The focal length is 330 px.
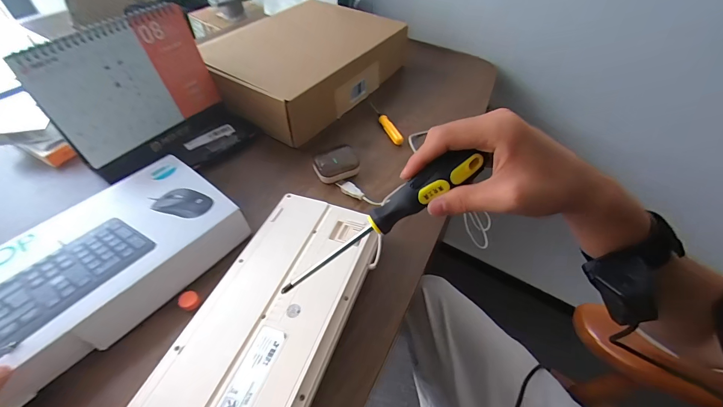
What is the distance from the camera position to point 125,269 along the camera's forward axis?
1.091 ft

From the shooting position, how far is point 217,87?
1.788 ft

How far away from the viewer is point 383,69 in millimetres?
673

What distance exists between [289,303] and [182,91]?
15.58 inches

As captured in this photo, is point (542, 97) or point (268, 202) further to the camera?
point (542, 97)

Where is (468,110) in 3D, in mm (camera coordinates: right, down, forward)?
(224, -193, 680)

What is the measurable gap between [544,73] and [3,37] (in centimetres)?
166.2

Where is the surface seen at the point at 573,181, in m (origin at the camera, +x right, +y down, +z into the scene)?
(0.150, -0.015, 0.231)

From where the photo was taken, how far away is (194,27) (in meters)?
0.993

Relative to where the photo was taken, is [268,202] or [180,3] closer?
[268,202]

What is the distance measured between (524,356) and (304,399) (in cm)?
38.8

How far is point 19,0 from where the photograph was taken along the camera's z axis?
5.937ft

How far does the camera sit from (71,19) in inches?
44.52

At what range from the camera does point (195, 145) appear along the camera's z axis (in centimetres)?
50.7

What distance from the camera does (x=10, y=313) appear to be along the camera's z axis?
0.301 meters

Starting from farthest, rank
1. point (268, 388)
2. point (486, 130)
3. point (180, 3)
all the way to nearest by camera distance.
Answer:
1. point (180, 3)
2. point (268, 388)
3. point (486, 130)

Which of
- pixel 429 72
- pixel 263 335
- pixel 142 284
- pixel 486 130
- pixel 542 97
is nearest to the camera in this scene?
pixel 486 130

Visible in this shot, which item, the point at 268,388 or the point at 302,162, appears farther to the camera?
the point at 302,162

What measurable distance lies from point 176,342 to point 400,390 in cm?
83.4

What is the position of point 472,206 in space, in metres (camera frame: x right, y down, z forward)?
(0.082, 0.002, 0.240)

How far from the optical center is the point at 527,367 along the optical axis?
494 millimetres

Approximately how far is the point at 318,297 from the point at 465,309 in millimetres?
340

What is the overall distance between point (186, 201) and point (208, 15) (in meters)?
0.858
